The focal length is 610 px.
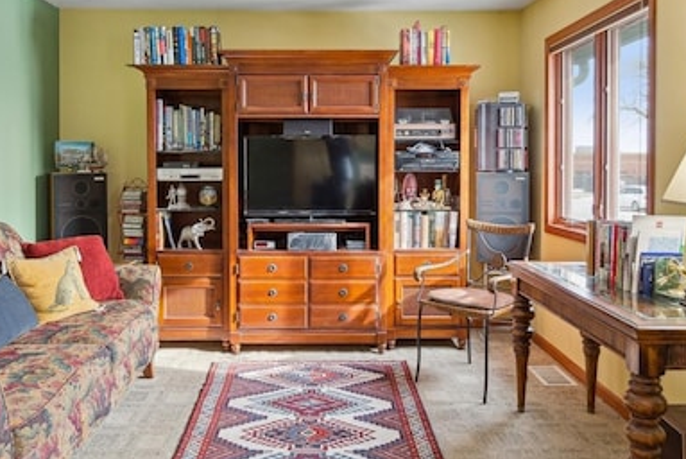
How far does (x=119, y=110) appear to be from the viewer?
15.0ft

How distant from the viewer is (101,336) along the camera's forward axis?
115 inches

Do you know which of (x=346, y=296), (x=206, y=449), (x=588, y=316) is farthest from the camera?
(x=346, y=296)

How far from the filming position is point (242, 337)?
166 inches

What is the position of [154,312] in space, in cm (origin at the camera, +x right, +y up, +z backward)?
(-115, -50, -368)

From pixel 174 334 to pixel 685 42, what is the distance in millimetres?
3500

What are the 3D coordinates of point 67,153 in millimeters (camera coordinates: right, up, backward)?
(-2048, 564, -4340)

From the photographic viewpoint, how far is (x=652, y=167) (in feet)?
10.0

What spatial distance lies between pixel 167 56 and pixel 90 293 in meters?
1.70

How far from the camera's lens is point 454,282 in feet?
14.4

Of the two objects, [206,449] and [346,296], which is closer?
[206,449]

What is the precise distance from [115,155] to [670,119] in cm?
375

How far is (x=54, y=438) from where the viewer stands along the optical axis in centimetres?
221

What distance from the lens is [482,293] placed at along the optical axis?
388cm

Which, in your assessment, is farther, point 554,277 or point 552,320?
point 552,320

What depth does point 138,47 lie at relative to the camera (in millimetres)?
4035

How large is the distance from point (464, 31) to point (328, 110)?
1451 mm

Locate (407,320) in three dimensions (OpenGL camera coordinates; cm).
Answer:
(45, -63, -440)

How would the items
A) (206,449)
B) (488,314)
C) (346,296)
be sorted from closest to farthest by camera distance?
(206,449) < (488,314) < (346,296)

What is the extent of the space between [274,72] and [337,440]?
2.37 metres

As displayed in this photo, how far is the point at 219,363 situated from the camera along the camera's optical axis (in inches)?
159

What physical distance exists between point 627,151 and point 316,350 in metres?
2.34

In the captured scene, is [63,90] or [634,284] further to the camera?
[63,90]
